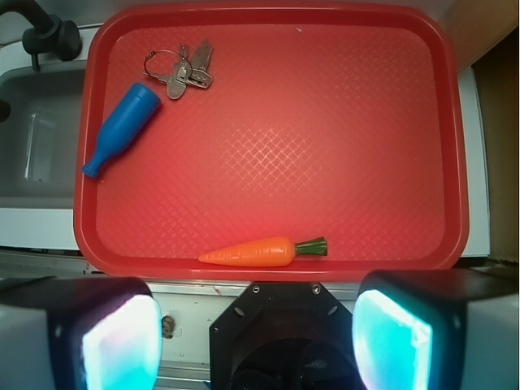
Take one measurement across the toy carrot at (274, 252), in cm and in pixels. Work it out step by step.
True span ≈ 12.5 cm
Edge pixels: (210, 252), (327, 252)
Apparent span = 327 - 210 = 117 px
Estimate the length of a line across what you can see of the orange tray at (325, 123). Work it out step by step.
True span ≈ 44.0 cm
Edge pixels: (80, 136), (463, 144)
Apparent span = √((463 - 80)² + (144 - 136)²) = 383 px
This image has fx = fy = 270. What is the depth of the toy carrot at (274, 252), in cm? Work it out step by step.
Distance from the camera = focal length · true span / apparent span = 270 · 12.5 / 117 = 28.8 cm
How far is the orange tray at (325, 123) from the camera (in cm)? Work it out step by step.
Distance from the camera = focal length · true span / apparent span = 270 · 44.0 / 383 = 31.0 cm
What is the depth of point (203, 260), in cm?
28.7
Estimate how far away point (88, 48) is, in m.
0.333
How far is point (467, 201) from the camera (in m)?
0.281
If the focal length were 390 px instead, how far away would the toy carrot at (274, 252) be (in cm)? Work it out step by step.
Distance from the camera = focal length · true span / apparent span = 390 · 12.5 / 117 = 41.7 cm
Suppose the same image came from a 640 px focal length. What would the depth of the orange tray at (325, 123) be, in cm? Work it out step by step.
Distance from the camera = focal length · true span / apparent span = 640 · 44.0 / 383 = 73.5 cm
